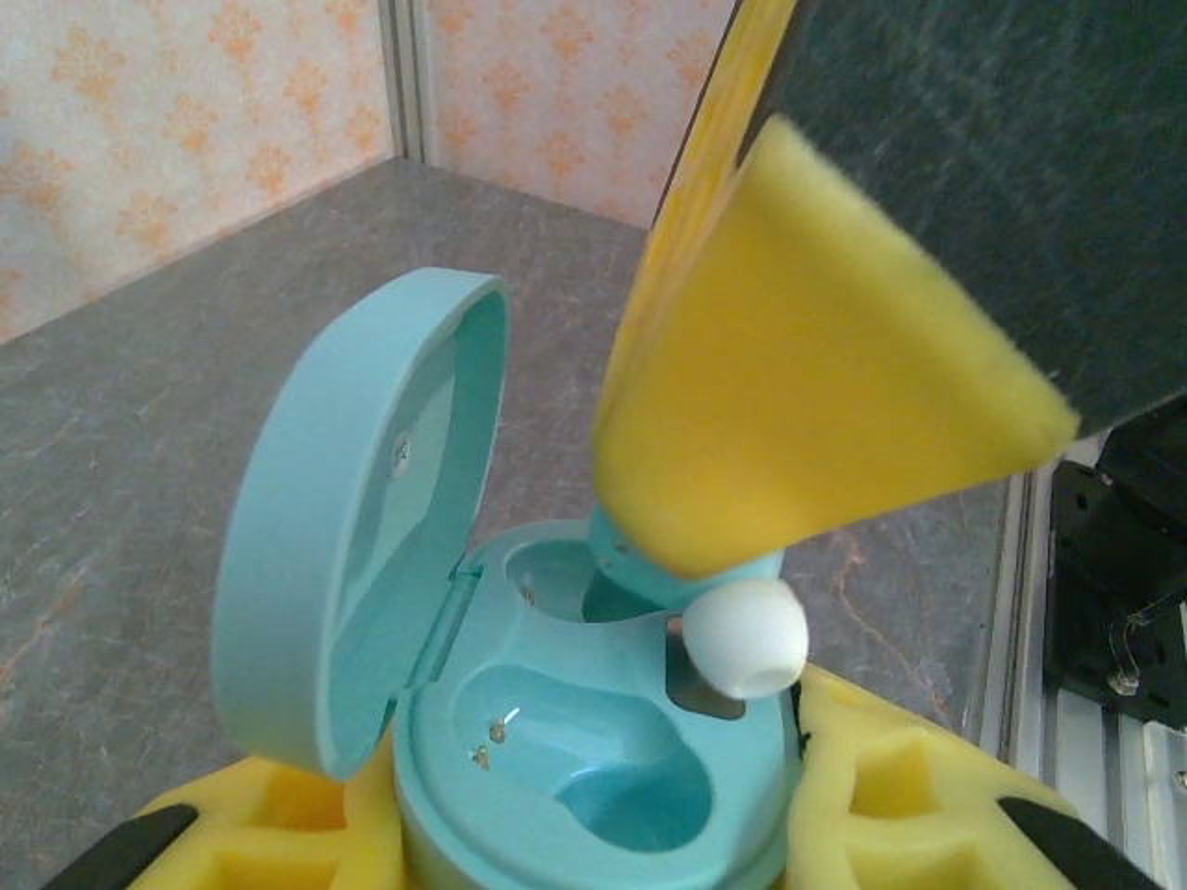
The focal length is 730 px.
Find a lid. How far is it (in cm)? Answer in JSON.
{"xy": [353, 483], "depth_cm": 5.2}
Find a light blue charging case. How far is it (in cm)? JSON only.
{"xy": [553, 770], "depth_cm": 6.9}
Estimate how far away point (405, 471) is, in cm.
8.7
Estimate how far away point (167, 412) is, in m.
0.507
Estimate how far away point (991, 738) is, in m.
0.374
